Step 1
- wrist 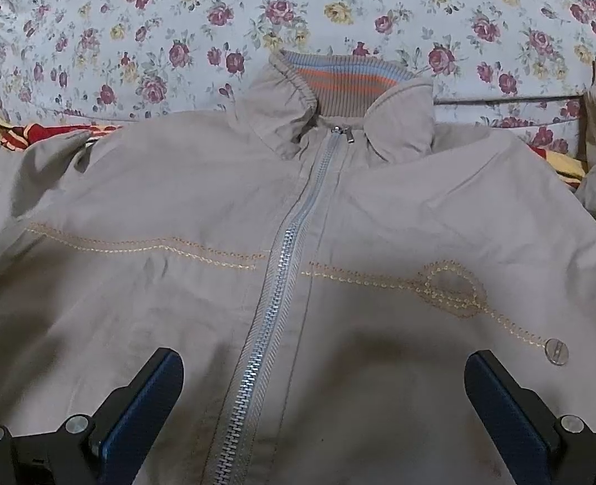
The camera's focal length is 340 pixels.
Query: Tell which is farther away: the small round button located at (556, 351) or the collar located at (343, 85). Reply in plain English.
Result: Between the small round button located at (556, 351) and the collar located at (343, 85), the one lying at greater depth is the collar.
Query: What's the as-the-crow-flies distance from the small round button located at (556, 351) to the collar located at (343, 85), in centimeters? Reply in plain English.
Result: The small round button located at (556, 351) and the collar located at (343, 85) are 25.0 centimeters apart.
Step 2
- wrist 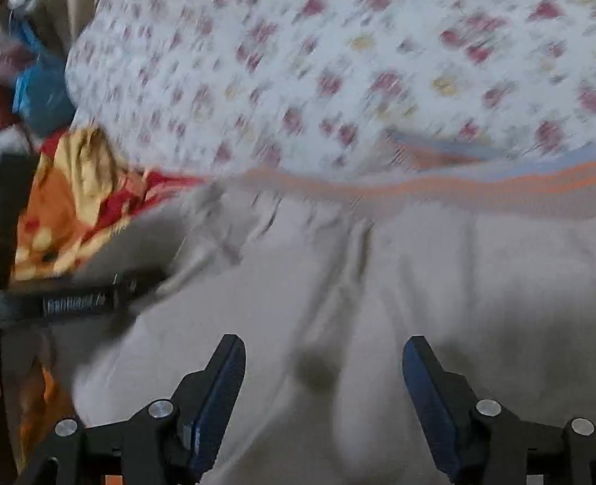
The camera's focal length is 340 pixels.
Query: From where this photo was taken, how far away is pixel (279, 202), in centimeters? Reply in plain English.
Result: Along the camera's viewing axis, pixel (279, 202) is 26.6 centimeters out.
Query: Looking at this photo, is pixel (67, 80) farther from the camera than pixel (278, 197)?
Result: Yes
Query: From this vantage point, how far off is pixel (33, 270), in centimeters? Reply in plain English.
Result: The camera's distance to pixel (33, 270) comes out to 41.2 centimeters.
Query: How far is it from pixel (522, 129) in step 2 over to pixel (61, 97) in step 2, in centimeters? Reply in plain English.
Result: In the real scene, pixel (522, 129) in step 2 and pixel (61, 97) in step 2 are separated by 110.2 centimeters, point to point.
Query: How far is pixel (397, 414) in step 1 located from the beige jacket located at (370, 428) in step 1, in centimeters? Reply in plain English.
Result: The actual distance between pixel (397, 414) in step 1 and the beige jacket located at (370, 428) in step 1 is close to 1.2 centimeters.
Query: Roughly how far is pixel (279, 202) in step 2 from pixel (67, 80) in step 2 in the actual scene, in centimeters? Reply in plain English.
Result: A straight line from pixel (279, 202) in step 2 to pixel (67, 80) in step 2 would be 82.1 centimeters long.
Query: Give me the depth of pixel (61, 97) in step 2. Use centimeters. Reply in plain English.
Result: In camera coordinates, pixel (61, 97) in step 2 has a depth of 77.7 centimeters.
